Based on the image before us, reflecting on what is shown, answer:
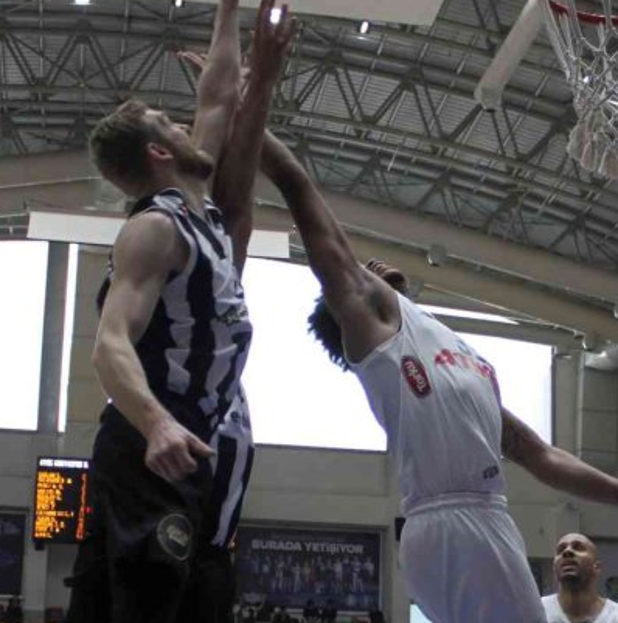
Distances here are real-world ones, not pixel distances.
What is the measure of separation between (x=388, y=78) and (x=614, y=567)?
12747 mm

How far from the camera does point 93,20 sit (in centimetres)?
2600

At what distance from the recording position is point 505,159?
26366 mm

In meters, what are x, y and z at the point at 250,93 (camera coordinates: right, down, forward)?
(-0.14, -0.54, 3.81)

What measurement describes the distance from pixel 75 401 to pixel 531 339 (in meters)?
9.72

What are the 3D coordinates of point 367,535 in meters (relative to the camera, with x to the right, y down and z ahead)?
(1.28, 4.94, 32.77)

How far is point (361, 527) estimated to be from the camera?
32.7 meters

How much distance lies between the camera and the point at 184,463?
2.89 meters

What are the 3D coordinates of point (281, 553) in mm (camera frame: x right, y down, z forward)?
(-599, 5276, 32350)

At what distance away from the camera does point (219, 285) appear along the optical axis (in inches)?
139

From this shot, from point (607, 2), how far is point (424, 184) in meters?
15.4

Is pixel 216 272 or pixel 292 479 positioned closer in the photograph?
pixel 216 272

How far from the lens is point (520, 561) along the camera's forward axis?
12.4ft

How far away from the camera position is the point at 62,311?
32563 millimetres

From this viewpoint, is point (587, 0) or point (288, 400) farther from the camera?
point (288, 400)

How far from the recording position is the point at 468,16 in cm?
2406

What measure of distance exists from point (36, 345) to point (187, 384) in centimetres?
2972

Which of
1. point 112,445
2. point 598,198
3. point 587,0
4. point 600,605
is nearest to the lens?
point 112,445

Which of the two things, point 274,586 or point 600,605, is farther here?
point 274,586

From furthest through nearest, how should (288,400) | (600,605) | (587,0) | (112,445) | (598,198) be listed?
(288,400)
(598,198)
(587,0)
(600,605)
(112,445)

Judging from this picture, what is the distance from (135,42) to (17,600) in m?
12.0

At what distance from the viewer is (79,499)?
2475 centimetres

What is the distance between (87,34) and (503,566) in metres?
23.5
